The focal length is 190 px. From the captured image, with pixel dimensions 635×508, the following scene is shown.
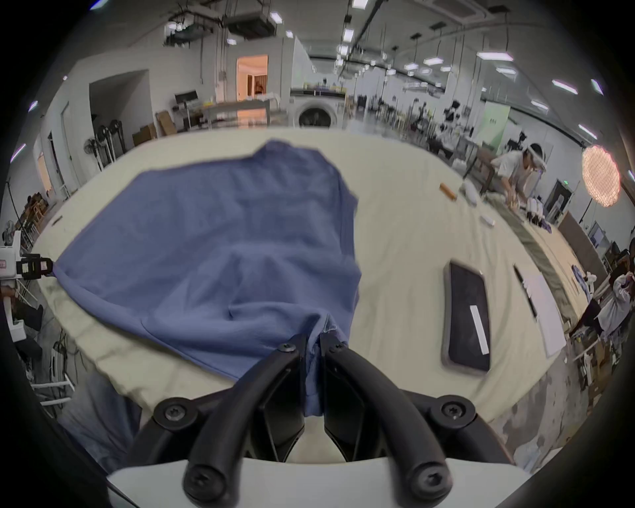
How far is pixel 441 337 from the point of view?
178 millimetres

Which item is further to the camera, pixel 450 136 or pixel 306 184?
pixel 450 136

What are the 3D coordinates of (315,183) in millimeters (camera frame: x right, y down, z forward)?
(-4, -147, 370)

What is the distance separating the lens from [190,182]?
0.361 m

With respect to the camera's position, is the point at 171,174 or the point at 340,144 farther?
the point at 340,144

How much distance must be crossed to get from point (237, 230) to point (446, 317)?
0.319 metres

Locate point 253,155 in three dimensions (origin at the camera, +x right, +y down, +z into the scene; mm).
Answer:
(-165, -254, 421)

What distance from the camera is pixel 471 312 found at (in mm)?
190

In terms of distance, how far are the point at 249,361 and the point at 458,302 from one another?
25.2 cm

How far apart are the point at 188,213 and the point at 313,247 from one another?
243mm

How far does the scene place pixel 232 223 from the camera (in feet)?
0.913

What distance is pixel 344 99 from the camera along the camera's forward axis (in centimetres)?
149.4

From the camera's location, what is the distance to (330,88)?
1.433m

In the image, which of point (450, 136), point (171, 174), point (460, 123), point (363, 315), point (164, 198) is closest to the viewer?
point (363, 315)

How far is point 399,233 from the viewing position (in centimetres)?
29.5

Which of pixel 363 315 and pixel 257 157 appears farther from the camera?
pixel 257 157

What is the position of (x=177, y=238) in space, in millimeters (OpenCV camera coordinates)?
(-226, -26, 247)

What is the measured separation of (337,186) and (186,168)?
0.432 metres

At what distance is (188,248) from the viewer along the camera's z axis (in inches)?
8.74

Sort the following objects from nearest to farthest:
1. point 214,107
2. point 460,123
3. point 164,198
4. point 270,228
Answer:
point 270,228 < point 164,198 < point 214,107 < point 460,123

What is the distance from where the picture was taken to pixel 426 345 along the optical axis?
17.2 centimetres

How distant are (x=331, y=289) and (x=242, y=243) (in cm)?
13.9

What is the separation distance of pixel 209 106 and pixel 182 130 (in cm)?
444.6
